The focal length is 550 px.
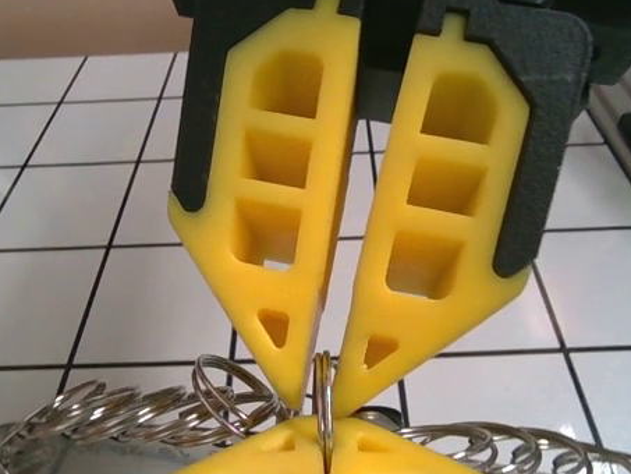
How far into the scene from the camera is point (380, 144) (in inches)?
18.78

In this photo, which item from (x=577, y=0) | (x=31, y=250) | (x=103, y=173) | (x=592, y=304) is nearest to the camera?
(x=577, y=0)

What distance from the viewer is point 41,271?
39.2 centimetres

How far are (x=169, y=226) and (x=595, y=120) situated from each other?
0.380 metres

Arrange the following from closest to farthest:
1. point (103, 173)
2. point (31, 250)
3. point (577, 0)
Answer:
point (577, 0) < point (31, 250) < point (103, 173)

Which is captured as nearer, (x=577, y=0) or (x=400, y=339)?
(x=400, y=339)

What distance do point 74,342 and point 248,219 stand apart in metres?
0.300

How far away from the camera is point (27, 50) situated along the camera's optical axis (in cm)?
66.8

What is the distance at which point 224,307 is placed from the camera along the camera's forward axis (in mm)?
88

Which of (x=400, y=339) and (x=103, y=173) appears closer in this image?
(x=400, y=339)

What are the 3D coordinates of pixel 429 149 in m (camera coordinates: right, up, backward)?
(0.017, 0.013, -0.084)

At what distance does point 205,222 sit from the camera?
8.7 cm

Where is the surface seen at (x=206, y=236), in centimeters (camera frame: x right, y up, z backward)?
(-1.7, 0.0, -8.7)

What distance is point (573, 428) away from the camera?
293mm

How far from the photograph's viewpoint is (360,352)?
8.6 cm

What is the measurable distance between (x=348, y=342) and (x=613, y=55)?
8.3 centimetres

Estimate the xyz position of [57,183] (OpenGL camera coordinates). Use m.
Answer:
(-0.215, 0.045, -0.459)

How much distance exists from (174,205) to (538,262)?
0.338 metres

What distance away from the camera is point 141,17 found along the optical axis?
638mm

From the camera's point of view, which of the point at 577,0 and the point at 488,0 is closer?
the point at 488,0

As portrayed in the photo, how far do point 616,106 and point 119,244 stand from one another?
44.8 centimetres

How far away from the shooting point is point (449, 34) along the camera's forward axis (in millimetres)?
84

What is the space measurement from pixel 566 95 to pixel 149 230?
14.61 inches
